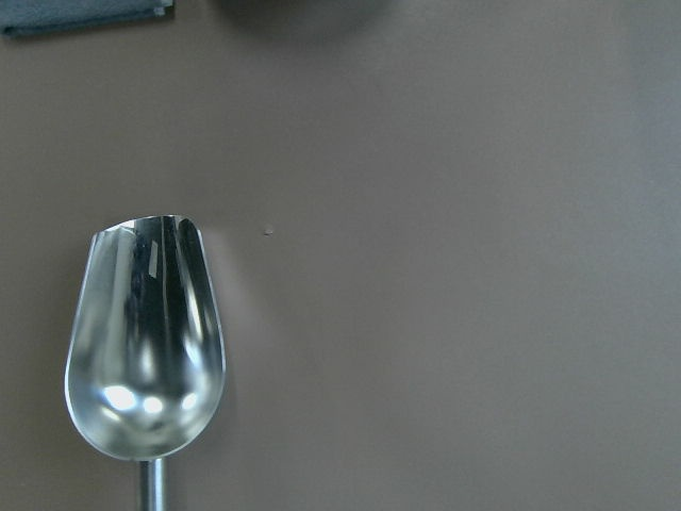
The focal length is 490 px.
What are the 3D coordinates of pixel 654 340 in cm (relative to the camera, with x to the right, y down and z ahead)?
(19.1, 5.3, 29.9)

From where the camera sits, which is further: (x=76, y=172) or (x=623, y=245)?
(x=76, y=172)

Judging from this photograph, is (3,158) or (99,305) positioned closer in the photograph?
(99,305)

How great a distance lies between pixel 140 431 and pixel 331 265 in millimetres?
153

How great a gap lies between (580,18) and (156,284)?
30.4 cm

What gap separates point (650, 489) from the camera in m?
0.301

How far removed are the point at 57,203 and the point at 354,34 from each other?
0.223 metres

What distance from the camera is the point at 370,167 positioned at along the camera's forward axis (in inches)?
12.20

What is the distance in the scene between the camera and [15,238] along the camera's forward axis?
12.95 inches

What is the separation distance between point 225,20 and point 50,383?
26.6cm

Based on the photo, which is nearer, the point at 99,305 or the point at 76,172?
the point at 99,305

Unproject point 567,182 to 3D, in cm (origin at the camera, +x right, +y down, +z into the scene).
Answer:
(13.8, -4.4, 30.1)

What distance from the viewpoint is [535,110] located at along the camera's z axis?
302mm

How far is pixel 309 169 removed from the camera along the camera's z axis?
1.027ft

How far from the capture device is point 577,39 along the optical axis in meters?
0.299

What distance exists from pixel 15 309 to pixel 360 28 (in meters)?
0.293

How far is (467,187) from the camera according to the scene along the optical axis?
1.004 ft

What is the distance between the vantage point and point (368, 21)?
308 millimetres

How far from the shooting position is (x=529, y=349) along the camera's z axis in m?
0.305

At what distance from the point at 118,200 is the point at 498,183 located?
24.4 cm

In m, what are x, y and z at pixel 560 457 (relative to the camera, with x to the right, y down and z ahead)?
(0.136, 0.126, 0.305)
